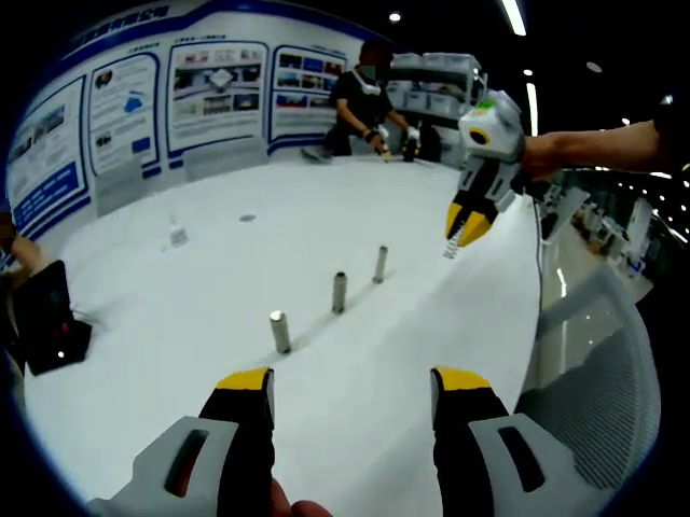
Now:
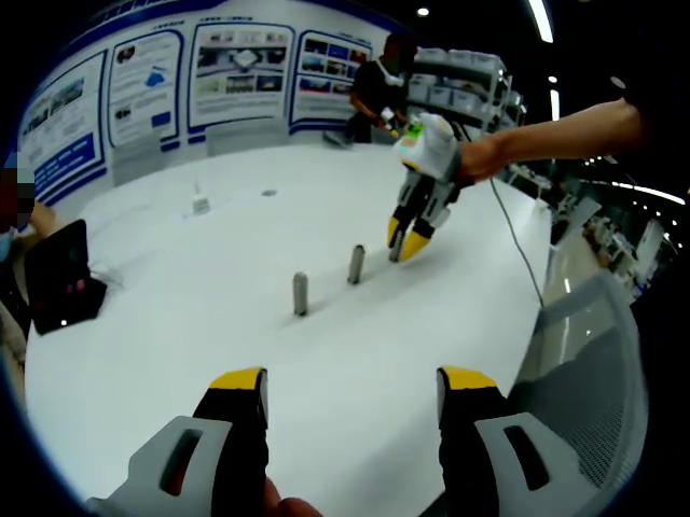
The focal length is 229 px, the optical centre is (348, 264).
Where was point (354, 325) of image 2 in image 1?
[341, 359]
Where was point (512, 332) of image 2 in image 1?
[512, 343]
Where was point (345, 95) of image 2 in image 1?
[322, 108]
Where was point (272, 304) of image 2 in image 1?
[254, 342]
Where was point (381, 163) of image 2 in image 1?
[361, 176]
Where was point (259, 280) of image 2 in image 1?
[239, 316]
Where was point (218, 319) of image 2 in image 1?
[200, 361]
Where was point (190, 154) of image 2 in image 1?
[171, 180]
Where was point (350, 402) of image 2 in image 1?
[344, 441]
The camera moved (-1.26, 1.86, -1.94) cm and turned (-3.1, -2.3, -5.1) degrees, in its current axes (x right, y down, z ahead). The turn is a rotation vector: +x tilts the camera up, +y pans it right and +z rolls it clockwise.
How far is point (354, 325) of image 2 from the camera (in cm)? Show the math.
Match in image 1: (341, 359)
Lens distortion: too large to triangulate
Depth ≈ 25.7 cm
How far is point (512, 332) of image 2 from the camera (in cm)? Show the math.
Match in image 1: (512, 343)
Lens distortion: too large to triangulate
Depth ≈ 26.7 cm
